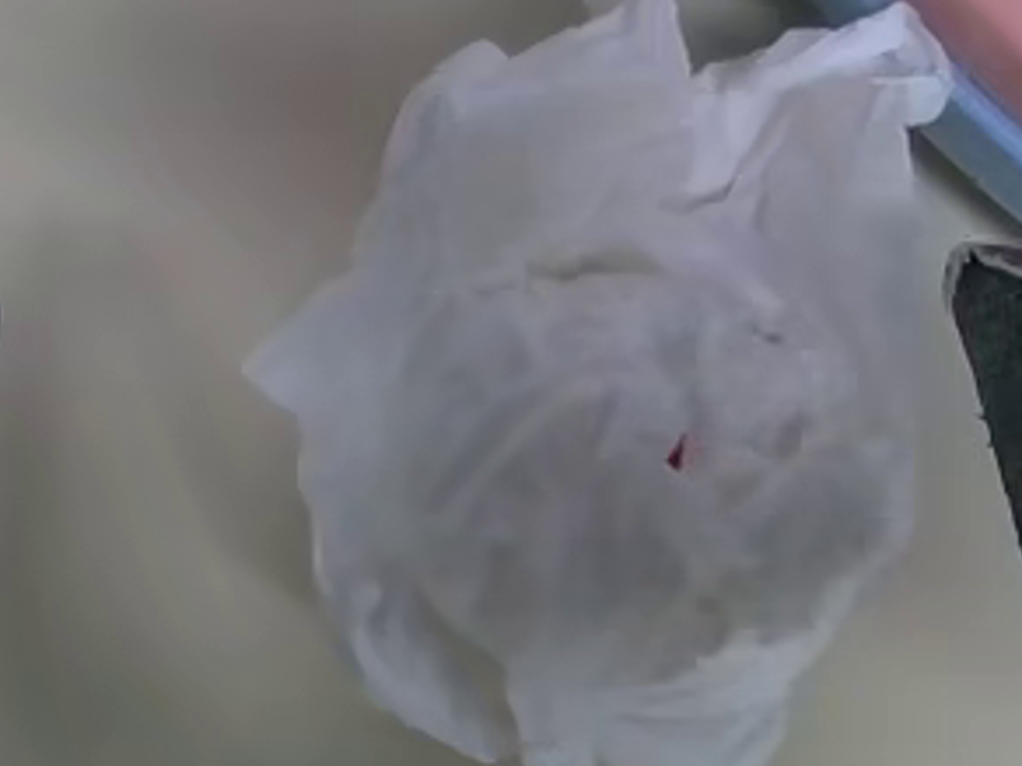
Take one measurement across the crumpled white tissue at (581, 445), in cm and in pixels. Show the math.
Physical size ≈ 6.5 cm
Edge pixels: (421, 734), (812, 30)
Apparent size = √((812 - 421)² + (734 - 30)²) = 805 px
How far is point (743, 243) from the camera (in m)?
0.106
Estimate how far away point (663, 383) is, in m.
0.098
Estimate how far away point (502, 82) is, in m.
0.104
